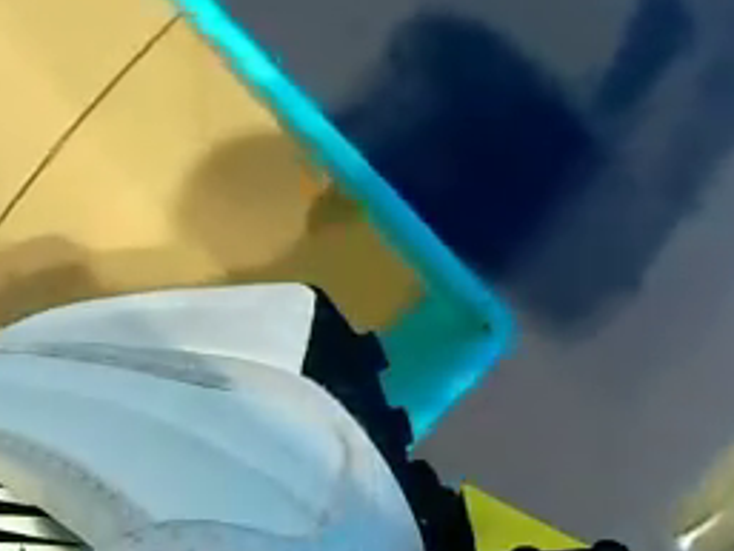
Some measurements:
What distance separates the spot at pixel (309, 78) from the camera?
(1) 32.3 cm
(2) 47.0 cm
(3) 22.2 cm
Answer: (1)
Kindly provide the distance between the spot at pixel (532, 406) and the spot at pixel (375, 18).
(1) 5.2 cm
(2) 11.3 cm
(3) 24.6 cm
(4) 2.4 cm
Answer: (3)
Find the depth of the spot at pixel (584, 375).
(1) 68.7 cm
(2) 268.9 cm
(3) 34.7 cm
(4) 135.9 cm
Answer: (3)
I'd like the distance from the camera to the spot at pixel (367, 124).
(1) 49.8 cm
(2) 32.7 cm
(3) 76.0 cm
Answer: (2)
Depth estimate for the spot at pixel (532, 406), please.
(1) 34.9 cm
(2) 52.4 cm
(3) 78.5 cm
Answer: (1)
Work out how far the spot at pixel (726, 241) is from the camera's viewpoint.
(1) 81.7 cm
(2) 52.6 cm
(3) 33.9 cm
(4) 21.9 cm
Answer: (3)
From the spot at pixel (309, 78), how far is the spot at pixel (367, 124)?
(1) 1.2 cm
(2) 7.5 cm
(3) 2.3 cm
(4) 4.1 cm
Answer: (4)
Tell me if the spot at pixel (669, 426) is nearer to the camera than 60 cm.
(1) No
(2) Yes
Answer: (2)
